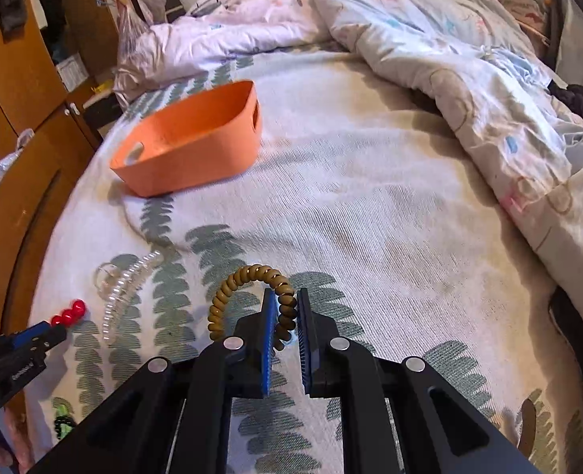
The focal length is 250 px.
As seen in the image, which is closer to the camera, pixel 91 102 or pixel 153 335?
pixel 153 335

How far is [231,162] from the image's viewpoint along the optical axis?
25.4 cm

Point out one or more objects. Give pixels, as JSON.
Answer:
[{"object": "brown spiral hair tie", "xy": [229, 298]}, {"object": "rumpled duvet", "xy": [489, 97]}]

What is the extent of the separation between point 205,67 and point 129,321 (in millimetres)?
639

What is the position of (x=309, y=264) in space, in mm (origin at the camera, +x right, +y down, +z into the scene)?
(15, 23, 203)

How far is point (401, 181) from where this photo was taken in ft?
0.735

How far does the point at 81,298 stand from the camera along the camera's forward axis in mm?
210

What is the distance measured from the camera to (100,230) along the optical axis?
0.871 ft

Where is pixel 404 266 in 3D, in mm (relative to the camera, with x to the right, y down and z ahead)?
(94, 24, 192)

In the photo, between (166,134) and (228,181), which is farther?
(166,134)

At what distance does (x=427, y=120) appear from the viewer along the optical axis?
11.05 inches

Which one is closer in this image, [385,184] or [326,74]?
[385,184]

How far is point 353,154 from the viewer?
10.49 inches

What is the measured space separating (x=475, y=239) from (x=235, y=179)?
260 mm

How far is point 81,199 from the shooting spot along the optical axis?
0.319 m

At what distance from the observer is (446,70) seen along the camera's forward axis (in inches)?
9.15

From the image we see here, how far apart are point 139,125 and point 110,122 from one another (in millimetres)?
1192

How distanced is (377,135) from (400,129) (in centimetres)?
3.7
